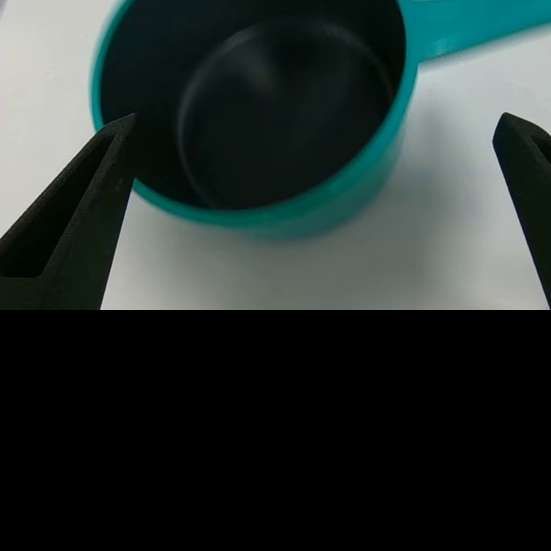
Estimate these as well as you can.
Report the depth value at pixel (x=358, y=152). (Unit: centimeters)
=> Its depth is about 21.0 centimetres.
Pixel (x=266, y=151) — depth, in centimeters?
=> Approximately 22.2 centimetres.
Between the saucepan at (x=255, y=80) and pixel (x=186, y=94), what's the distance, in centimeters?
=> ~3.4 centimetres
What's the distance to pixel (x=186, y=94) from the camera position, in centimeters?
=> Somewhere near 23.0 centimetres.
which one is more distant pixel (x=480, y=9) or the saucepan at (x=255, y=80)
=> The farther one is the saucepan at (x=255, y=80).
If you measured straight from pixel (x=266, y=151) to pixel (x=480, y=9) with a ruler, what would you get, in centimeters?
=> About 10.8 centimetres.
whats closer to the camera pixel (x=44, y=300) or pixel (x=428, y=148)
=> It's pixel (x=44, y=300).
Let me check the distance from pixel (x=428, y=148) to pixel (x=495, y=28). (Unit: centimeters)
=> It's about 6.9 centimetres.
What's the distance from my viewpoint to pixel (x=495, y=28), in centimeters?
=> The camera is 14.7 centimetres from pixel (x=495, y=28).
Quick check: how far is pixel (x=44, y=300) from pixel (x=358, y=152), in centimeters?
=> Close to 15.7 centimetres.
